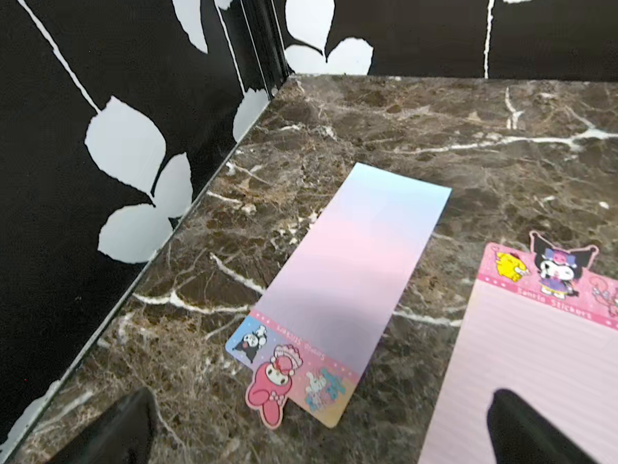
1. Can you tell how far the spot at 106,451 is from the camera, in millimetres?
80
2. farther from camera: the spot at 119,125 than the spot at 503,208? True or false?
true
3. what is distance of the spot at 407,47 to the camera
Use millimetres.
443
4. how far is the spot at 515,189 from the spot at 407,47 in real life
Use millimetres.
249
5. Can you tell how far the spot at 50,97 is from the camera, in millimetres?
276
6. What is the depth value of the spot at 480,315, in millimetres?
238
